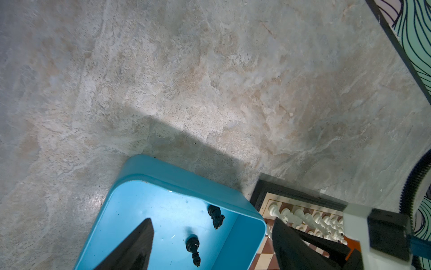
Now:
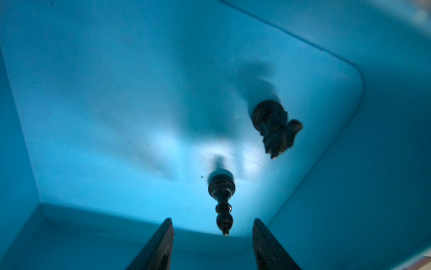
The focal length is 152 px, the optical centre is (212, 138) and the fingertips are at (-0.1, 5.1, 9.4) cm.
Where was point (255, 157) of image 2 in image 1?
[208, 227]
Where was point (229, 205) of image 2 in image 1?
[197, 252]
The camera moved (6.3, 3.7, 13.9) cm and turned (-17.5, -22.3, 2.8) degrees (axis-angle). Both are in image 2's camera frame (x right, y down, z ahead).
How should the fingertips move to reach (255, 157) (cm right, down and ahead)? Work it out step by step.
Same point in image 1: (208, 227)
Lens distortion: small, but non-square pixels can throw off triangulation
Depth ~ 10.2 cm
Right of the camera = (x - centre x) * depth / focal length = (255 - 212) * 10.2 / 152 = 2.9 cm
Down from the camera = (y - centre y) * depth / focal length = (157 - 138) * 10.2 / 152 = 1.3 cm
Offset = (right, down, depth) - fingertips = (2.9, 1.3, 10.2) - (-0.1, 5.1, 9.4) = (3.0, -3.8, 0.8) cm
Between the fingers? no
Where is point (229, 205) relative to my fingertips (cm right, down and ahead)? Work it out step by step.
Same point in image 1: (197, 252)
Lens distortion: small
Without the rotation = (197, 252) rotated by (17.5, 22.3, -2.8) degrees = (260, 193)
Disparity in x = 260 - 229 = 31 px
Pixels from centre = 260 - 212 = 48 px
Depth = (focal length * move right - pixels from centre * move ahead) / disparity = (152 * 6.3 - 48 * 13.9) / 31 = (957.6 - 667.2) / 31 = 290.4 / 31 = 9.4 cm
Right of the camera ~ 1.0 cm
Down from the camera ~ 3.9 cm
Offset = (right, down, depth) - fingertips = (1.0, 3.9, 9.4) - (-0.1, 5.1, 9.4) = (1.1, -1.2, 0.0) cm
Between the fingers? maybe
